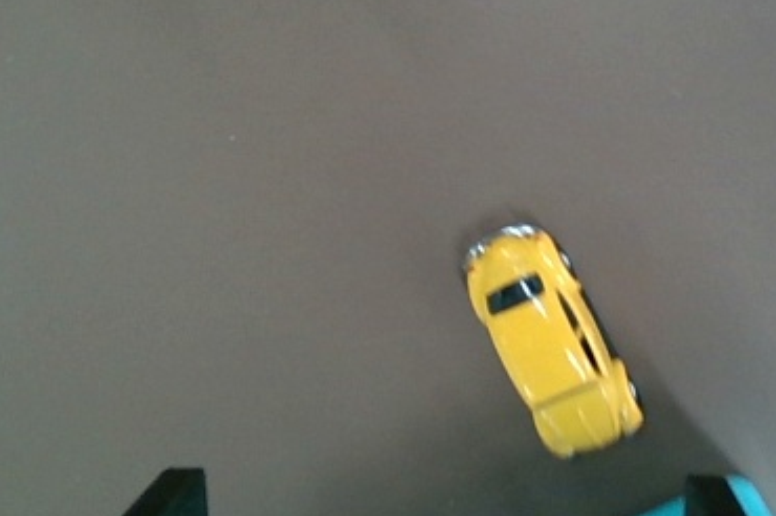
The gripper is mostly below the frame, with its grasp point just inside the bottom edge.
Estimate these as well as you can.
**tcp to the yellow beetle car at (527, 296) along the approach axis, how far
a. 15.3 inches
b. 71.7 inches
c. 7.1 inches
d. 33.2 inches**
c

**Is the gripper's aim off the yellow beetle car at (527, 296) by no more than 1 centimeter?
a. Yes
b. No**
b

